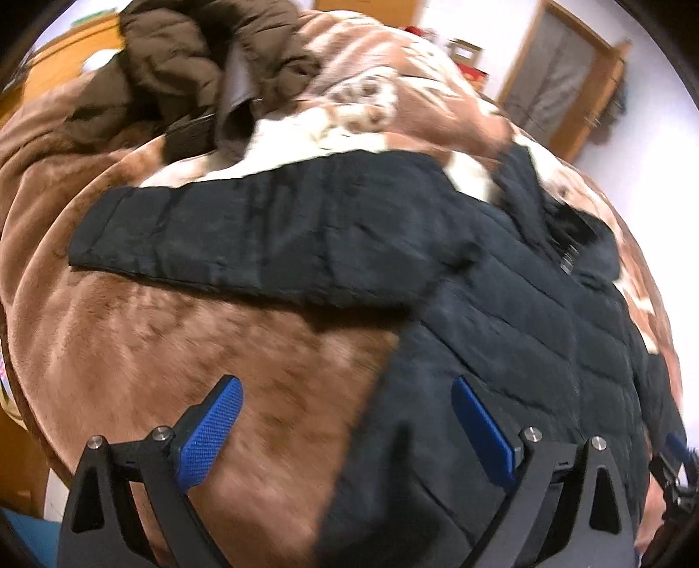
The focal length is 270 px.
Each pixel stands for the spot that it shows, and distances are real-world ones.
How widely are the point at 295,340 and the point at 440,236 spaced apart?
15.3 centimetres

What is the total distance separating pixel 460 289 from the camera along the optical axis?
0.229 m

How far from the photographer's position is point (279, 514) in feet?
0.394

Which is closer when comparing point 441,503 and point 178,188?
point 441,503

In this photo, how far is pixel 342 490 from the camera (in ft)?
0.377

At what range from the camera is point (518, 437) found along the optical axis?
2.66 inches

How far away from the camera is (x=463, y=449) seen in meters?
0.140

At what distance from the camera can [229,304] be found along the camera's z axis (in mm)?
215

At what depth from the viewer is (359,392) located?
0.190 metres

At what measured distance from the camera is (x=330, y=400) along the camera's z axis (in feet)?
0.588

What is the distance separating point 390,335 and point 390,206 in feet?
0.366

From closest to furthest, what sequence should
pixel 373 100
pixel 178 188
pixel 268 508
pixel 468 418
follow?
pixel 468 418 → pixel 268 508 → pixel 178 188 → pixel 373 100

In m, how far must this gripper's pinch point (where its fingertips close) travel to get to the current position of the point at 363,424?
0.041

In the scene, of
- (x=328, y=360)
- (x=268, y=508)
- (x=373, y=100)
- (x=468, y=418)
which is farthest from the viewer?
(x=373, y=100)

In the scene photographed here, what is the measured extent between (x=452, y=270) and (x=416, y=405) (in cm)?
13.5

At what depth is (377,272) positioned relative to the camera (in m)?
0.205

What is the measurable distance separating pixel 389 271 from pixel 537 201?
0.317 meters

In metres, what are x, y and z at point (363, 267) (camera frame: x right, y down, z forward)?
(0.014, -0.025, 0.206)

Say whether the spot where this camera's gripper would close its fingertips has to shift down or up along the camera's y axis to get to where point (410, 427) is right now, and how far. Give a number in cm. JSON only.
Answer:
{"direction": "down", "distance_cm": 4.0}

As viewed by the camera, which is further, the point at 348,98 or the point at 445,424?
the point at 348,98

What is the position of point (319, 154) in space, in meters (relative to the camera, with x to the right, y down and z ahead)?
(-0.038, -0.214, 0.356)

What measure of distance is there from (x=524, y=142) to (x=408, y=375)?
0.690m

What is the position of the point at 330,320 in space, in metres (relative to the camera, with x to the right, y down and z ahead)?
(-0.013, 0.018, 0.224)

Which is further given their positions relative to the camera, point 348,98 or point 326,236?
point 348,98

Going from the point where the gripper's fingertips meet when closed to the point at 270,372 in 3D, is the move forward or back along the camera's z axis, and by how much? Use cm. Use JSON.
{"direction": "forward", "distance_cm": 4.8}

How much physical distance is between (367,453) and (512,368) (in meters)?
0.154

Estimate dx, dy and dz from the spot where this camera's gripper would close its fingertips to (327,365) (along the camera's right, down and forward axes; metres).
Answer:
(-0.014, 0.016, 0.072)
